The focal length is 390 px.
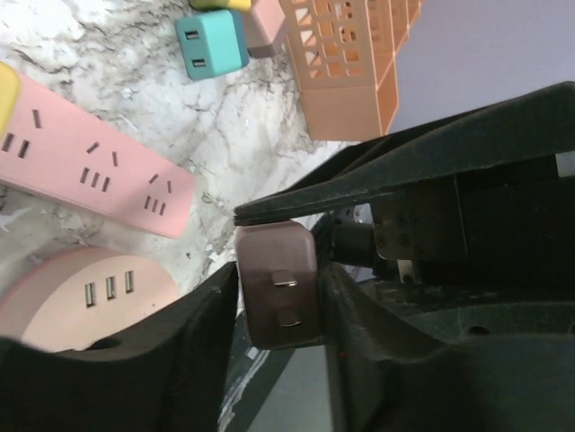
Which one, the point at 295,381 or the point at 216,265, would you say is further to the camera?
the point at 295,381

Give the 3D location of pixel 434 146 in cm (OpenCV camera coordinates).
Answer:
(5.1, -2.4, 13.4)

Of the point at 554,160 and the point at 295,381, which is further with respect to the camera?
the point at 295,381

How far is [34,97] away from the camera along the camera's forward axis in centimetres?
16.6

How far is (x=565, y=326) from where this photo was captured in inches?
4.88

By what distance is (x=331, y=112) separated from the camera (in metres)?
0.435

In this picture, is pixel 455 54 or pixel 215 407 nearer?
pixel 215 407

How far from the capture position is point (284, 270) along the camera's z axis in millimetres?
129

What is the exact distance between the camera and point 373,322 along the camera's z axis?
86mm

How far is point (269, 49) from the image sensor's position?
33.2cm

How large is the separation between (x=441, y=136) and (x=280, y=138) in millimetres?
290

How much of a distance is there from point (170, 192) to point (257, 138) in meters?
0.149

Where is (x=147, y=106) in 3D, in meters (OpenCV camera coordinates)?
(-0.090, -0.070, 0.254)

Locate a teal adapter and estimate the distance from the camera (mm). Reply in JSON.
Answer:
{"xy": [211, 40], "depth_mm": 265}

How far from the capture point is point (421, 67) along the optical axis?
0.679m

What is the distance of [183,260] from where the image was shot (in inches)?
11.74

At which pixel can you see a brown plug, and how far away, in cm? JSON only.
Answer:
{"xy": [278, 301], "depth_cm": 13.0}

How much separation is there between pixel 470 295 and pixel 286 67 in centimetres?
33.0

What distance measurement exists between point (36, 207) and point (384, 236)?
176mm
